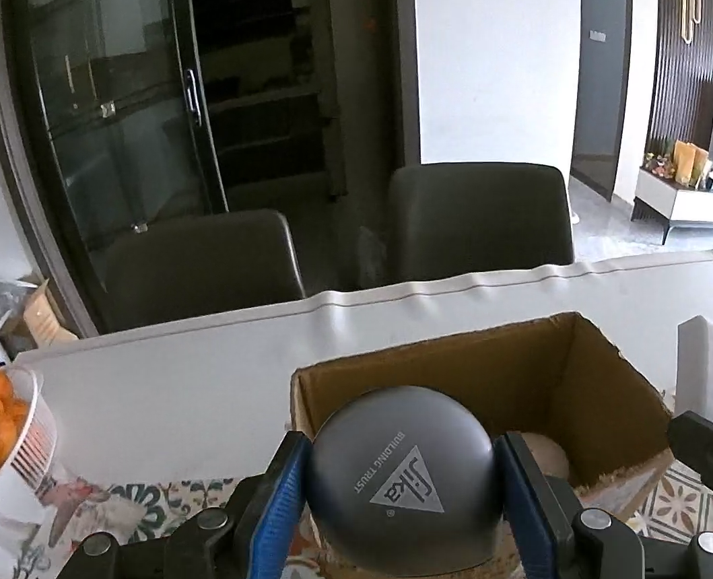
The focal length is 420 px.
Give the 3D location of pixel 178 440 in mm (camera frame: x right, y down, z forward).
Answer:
(-214, 170, 433)

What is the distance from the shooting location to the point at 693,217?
77.78 inches

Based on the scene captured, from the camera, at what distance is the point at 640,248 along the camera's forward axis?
211.9 cm

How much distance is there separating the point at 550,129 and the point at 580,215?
143.6 cm

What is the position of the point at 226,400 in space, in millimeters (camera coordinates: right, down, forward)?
(-162, 132, 480)

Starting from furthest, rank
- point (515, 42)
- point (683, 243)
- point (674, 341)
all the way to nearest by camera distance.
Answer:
point (683, 243), point (515, 42), point (674, 341)

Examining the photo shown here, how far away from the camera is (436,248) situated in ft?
2.62

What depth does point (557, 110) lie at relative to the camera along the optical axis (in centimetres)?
131.4

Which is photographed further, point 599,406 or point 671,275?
point 671,275

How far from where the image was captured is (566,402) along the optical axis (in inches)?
13.32

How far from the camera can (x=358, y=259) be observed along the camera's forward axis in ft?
6.01

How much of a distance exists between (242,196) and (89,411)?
115.03 inches

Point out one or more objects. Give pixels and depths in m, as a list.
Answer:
- round grey case (404,478): 0.093 m
- open cardboard box (603,377): 0.278 m

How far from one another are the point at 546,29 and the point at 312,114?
218.4cm

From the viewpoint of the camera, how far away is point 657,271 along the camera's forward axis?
605mm

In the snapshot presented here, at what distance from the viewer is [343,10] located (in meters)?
1.26

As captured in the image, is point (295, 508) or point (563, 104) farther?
point (563, 104)

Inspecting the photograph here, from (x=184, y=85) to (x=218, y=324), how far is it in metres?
1.06
